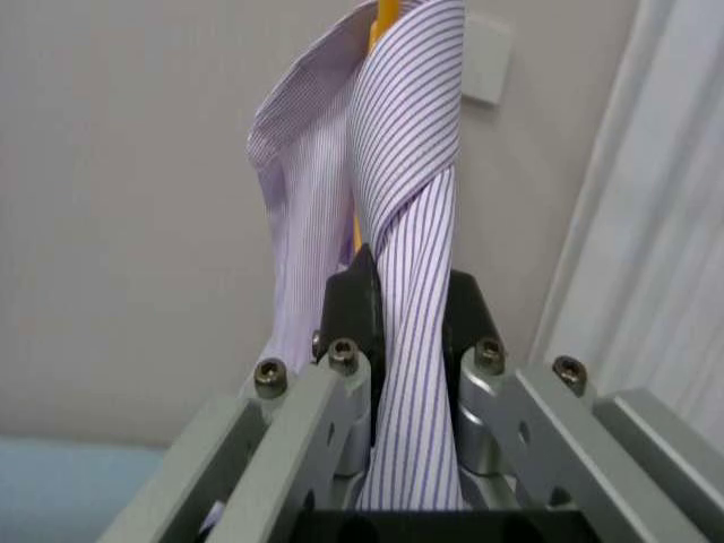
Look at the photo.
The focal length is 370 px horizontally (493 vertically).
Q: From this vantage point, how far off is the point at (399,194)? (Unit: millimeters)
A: 122 mm
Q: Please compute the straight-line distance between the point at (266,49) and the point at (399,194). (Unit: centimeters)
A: 48.8 cm
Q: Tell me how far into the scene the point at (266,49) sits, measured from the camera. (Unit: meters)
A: 0.529 m
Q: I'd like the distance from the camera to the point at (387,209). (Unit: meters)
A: 0.123 m
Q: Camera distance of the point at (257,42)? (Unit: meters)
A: 0.524 m
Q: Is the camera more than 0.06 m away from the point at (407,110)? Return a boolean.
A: true
